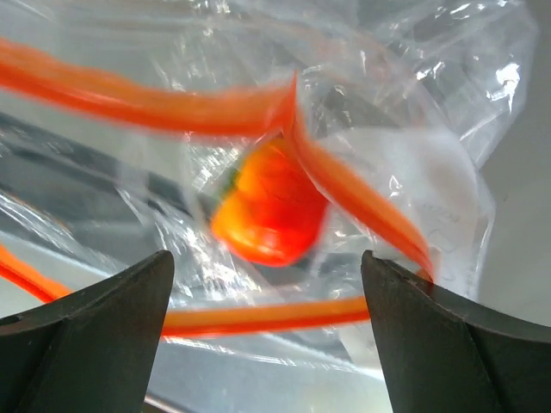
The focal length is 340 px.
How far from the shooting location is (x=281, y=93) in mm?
210

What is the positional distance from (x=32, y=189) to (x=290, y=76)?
26.9 centimetres

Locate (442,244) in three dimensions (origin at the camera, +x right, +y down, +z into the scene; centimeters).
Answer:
(13.2, 2.8, 26.4)

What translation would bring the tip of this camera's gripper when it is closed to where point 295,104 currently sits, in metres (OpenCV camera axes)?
(0.017, -0.086, 0.064)

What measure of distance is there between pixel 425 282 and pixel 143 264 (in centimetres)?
9.4

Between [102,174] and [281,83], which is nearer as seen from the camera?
[281,83]

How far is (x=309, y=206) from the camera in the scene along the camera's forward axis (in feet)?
0.627

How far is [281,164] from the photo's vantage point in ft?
0.610

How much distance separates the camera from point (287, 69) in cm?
20.3

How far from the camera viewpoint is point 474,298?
11.80 inches

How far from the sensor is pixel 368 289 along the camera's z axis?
137mm

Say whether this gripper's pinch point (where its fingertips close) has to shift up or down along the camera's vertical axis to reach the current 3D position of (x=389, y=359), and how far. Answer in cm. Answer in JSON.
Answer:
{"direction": "down", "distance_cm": 3.1}

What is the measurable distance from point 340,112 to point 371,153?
0.036 m

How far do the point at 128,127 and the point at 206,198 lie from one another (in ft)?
0.261

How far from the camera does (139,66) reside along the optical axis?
0.720 feet

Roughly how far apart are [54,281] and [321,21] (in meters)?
0.421

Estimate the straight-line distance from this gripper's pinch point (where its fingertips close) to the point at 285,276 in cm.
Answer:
17.5

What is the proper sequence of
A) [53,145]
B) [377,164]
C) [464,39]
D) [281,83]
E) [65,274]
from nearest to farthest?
1. [464,39]
2. [281,83]
3. [377,164]
4. [53,145]
5. [65,274]

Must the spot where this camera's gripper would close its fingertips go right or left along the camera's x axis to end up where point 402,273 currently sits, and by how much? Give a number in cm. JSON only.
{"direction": "right", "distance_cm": 4.6}

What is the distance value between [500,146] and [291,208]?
139 millimetres

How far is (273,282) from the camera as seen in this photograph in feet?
1.075

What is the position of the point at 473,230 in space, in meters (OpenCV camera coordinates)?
(0.150, 0.016, 0.252)

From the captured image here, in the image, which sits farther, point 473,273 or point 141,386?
point 473,273

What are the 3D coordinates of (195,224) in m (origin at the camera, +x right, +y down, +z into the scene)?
(-0.072, 0.014, 0.301)

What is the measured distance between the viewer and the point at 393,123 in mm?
212

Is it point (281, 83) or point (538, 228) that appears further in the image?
point (538, 228)

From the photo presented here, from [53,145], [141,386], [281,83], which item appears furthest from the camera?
[53,145]
